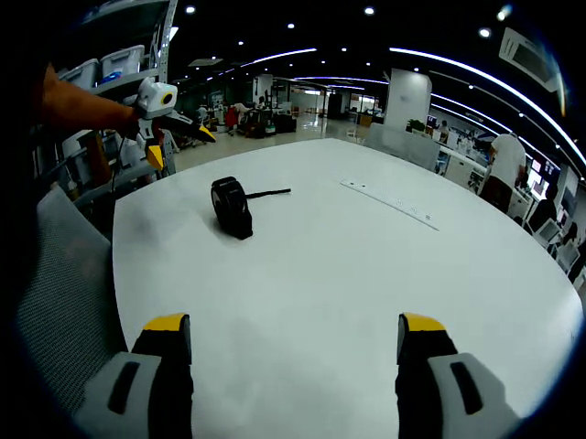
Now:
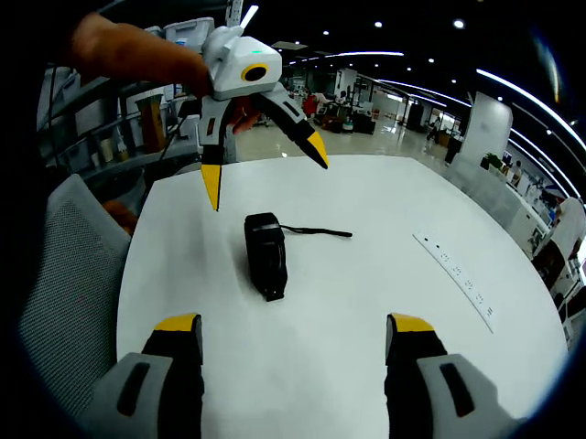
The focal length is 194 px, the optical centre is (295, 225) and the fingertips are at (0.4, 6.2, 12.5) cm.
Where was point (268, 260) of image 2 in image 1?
[237, 202]
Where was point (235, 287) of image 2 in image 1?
[213, 239]
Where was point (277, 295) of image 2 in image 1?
[248, 234]
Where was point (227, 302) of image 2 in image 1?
[210, 249]
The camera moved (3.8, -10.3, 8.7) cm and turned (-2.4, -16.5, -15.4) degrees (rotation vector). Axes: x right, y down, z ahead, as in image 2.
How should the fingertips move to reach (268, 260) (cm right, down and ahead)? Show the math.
Same point in image 1: (237, 202)
Lens distortion: small
Corrected for the turn = (237, 202) rotated by (2.4, 16.5, 15.4) degrees = (303, 188)
Disparity in y = 188 - 260 = -72 px
Pixels from centre = 188 - 225 = -37 px
Depth = (focal length * move down - pixels from centre * move ahead) / disparity = (194 * (-10.3) - (-37) * 8.7) / (-72) = (-1998.2 - (-321.9)) / (-72) = -1676.3 / (-72) = 23.3 cm
Right of the camera = (x - centre x) * depth / focal length = (268 - 295) * 23.3 / 194 = -3.2 cm
Down from the camera = (y - centre y) * depth / focal length = (260 - 225) * 23.3 / 194 = 4.2 cm
From the fingertips = (right, down, depth) - fingertips = (-3.2, 4.2, 23.3) - (0.4, 6.2, 12.5) = (-3.6, -2.0, 10.8) cm
Would the fingertips close on that exact spot? no
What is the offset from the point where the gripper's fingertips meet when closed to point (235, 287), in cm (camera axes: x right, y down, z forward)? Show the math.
Same point in image 1: (213, 239)
Lens distortion: too large to triangulate
Depth ≈ 25.3 cm
Right of the camera ≈ -8.3 cm
Down from the camera ≈ 8.7 cm
From the fingertips = (right, down, depth) - fingertips = (-8.3, 8.7, 25.3) - (0.4, 6.2, 12.5) = (-8.7, 2.5, 12.8) cm
Would the fingertips close on that exact spot? no
